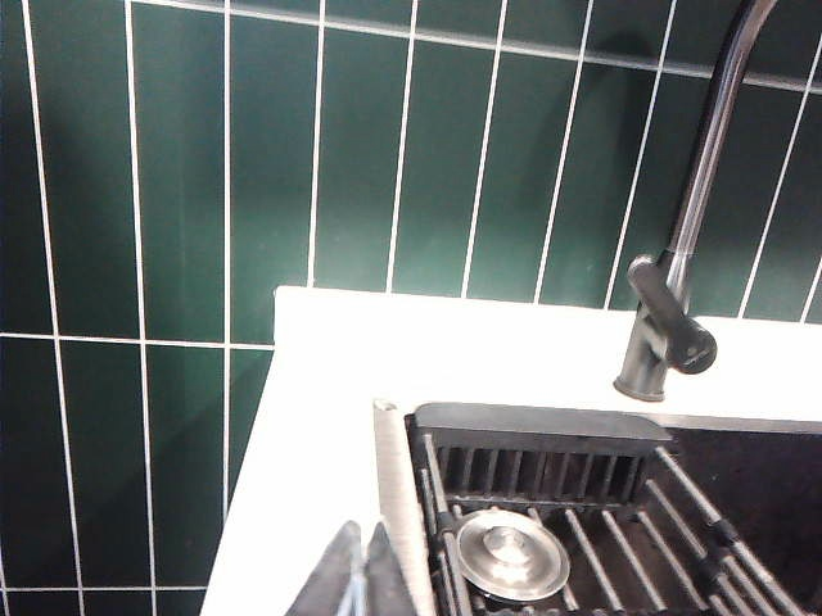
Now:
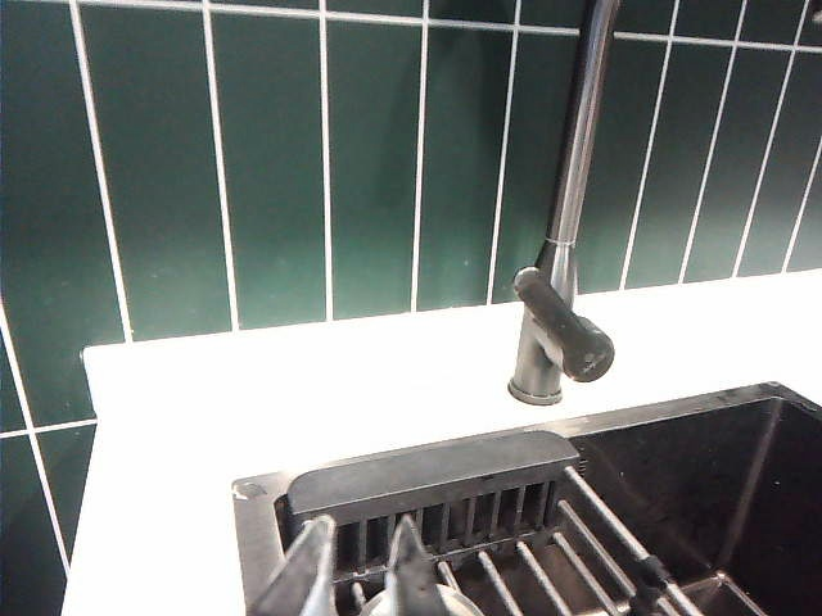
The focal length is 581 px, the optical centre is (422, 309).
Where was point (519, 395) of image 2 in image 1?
[622, 389]
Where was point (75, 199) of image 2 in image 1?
[294, 171]
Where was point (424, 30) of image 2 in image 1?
[579, 66]
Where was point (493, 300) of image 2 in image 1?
[610, 307]
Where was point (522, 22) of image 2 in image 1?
[665, 64]
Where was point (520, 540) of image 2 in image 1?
[606, 509]
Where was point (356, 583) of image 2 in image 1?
[456, 504]
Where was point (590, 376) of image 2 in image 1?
[691, 369]
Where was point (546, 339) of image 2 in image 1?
[653, 334]
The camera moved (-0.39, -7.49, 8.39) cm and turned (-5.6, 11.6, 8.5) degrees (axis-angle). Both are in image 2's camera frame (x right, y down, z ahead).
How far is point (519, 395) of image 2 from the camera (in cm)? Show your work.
In image 1: (622, 389)
Lens distortion: small
With the camera's turn undone = (622, 389) rotated by (5.6, -11.6, -8.5) degrees = (502, 309)
Disparity in y = 309 - 395 = -86 px
Pixels from centre = 309 - 309 = 0 px
Depth = (focal length * move down - pixels from centre * move ahead) / disparity = (581 * (-7.49) - 0 * 8.39) / (-86) = (-4351.69 - 0) / (-86) = -4351.69 / (-86) = 50.6 cm
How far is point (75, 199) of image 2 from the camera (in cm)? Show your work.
In image 1: (294, 171)
Lens distortion: small
With the camera's turn undone = (294, 171) rotated by (5.6, -11.6, -8.5) degrees = (131, 129)
Disparity in y = 129 - 199 = -70 px
Pixels from centre = 129 - 309 = -180 px
Depth = (focal length * move down - pixels from centre * move ahead) / disparity = (581 * (-7.49) - (-180) * 8.39) / (-70) = (-4351.69 - (-1510.2)) / (-70) = -2841.49 / (-70) = 40.6 cm
